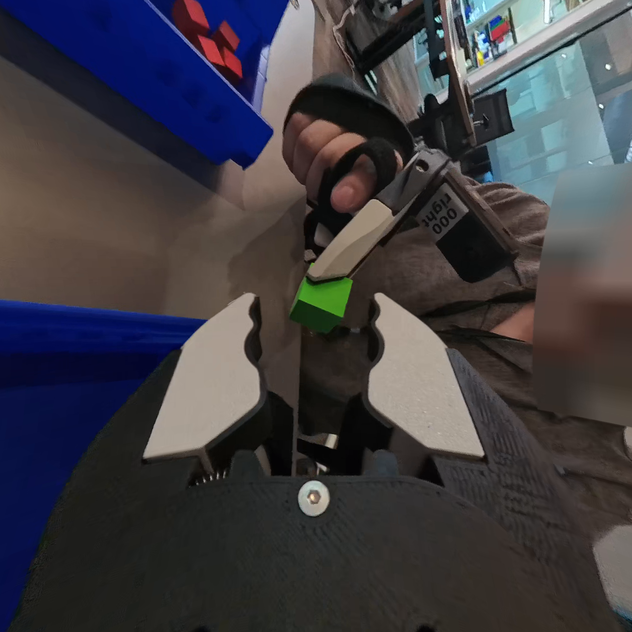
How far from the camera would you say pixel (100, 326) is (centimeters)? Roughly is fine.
15 centimeters

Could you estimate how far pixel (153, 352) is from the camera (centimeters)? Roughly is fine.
24 centimeters

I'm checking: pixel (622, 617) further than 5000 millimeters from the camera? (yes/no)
no

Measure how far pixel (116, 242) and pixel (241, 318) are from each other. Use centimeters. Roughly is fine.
21 centimeters

